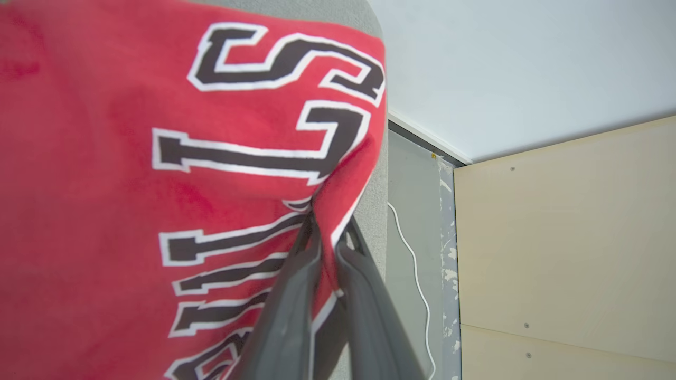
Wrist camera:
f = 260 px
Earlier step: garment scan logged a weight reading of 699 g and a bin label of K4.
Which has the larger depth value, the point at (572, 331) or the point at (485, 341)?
The point at (485, 341)
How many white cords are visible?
There is one white cord.
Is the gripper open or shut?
It is shut, pinching a fold of the red fabric.
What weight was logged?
The logged weight was 699 g.
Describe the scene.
A gripper pinches a red jersey with black, white-edged lettering, which lies on a grey surface. To the right are a white cord on a grey floor, cream panels and a plain white surface.
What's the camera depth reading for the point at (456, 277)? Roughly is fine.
877 mm
